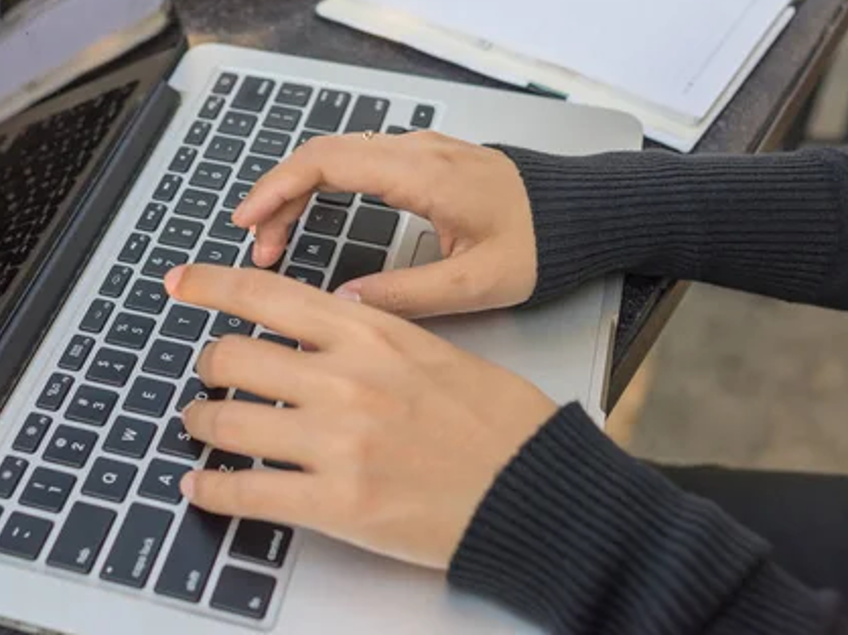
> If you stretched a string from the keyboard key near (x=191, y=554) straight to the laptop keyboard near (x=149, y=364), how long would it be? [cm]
approx. 9.9 cm
